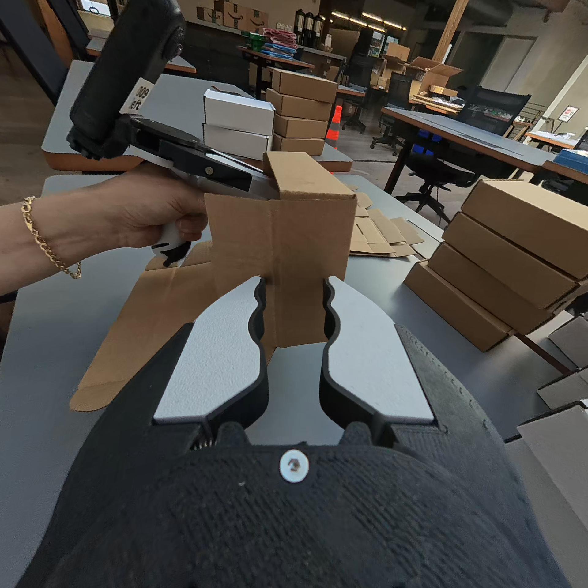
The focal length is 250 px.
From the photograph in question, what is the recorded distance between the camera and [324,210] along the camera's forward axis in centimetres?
12.5

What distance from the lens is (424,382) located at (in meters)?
0.071

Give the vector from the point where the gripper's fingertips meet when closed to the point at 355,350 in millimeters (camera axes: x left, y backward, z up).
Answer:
(-20, 63, -26)

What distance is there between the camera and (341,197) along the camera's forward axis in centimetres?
12.3

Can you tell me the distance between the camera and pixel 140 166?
21.2cm

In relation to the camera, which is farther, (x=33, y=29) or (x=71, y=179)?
(x=33, y=29)

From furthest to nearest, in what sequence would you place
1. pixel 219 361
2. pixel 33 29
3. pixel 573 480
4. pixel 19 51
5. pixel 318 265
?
pixel 33 29, pixel 19 51, pixel 573 480, pixel 318 265, pixel 219 361

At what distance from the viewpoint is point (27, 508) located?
0.523 ft

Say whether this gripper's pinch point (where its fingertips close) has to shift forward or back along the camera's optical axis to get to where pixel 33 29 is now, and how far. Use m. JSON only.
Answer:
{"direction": "forward", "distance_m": 0.680}

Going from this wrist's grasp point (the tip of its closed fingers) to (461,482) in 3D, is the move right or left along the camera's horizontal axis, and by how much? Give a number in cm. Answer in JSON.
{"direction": "right", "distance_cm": 3.4}

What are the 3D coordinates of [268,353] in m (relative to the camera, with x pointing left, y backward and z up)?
(0.019, -0.183, -0.044)

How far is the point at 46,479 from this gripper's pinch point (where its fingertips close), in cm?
22.0

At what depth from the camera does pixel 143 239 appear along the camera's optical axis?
23.0 cm

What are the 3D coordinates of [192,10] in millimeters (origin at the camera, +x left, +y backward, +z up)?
(1857, -4526, 5205)

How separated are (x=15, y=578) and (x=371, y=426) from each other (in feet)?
0.759

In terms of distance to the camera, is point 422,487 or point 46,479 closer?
point 422,487

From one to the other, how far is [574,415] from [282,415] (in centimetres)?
21.2

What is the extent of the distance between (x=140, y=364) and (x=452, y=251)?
392mm

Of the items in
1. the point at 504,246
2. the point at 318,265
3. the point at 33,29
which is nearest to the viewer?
the point at 318,265

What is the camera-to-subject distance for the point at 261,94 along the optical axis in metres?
4.196

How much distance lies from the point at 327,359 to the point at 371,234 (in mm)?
474

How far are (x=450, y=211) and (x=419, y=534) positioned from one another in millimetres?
3403

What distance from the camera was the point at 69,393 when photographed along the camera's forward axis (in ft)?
0.685

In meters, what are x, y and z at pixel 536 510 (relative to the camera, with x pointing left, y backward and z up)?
(-0.192, -0.195, -0.171)

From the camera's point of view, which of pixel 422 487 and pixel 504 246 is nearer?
pixel 422 487

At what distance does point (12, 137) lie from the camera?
2199mm

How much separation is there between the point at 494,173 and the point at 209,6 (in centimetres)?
621.5
